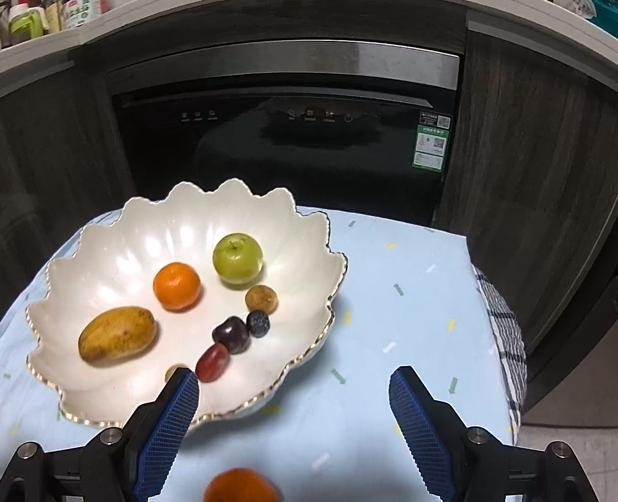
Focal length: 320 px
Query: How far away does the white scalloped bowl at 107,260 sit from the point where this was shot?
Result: 299 millimeters
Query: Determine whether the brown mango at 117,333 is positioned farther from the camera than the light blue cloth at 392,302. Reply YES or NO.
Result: NO
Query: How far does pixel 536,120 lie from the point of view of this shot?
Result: 331 millimeters
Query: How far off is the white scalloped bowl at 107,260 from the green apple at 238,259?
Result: 157 millimeters
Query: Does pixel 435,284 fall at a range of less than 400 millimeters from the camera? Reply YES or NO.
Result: YES
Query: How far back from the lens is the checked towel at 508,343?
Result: 253 millimeters
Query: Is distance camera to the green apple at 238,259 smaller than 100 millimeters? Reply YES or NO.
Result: NO
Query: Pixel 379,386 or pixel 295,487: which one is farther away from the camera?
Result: Pixel 379,386
